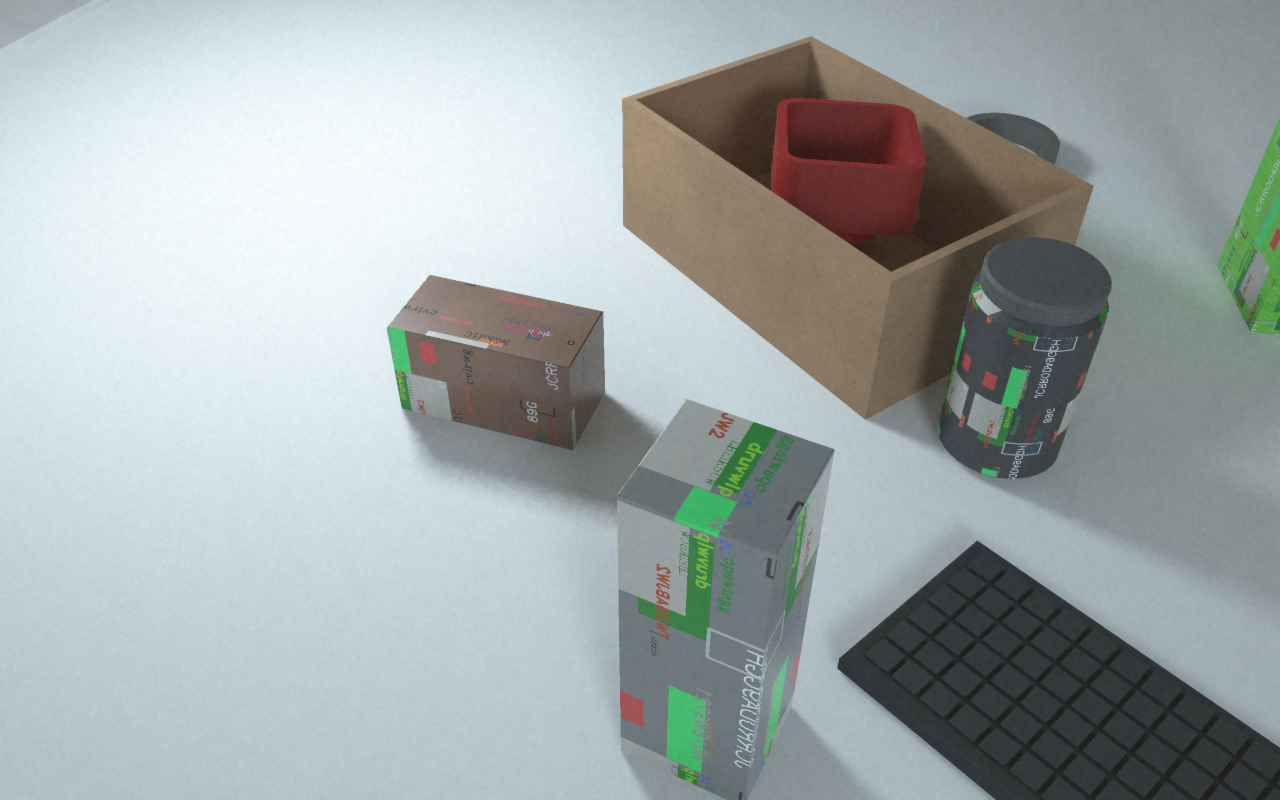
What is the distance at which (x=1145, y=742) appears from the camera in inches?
23.16

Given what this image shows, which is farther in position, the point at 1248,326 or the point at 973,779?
the point at 1248,326

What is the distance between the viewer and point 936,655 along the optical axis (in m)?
0.628

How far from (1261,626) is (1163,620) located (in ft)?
0.185

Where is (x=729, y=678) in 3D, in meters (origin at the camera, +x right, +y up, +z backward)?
(0.041, -0.127, -0.512)

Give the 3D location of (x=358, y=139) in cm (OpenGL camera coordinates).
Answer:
(-27.1, 25.1, -108.6)

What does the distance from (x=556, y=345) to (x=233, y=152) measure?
0.507m

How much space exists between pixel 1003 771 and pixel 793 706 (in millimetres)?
113

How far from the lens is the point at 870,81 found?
0.932m

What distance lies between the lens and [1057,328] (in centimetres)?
66.5

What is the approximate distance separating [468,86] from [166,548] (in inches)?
24.96

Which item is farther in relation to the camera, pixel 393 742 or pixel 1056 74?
pixel 1056 74

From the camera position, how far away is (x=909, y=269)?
725 mm

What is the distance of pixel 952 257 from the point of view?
74.2 cm

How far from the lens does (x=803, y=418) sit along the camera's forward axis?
0.796 metres

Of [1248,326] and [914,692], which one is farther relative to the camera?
[1248,326]

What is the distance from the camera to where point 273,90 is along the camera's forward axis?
45.67 inches
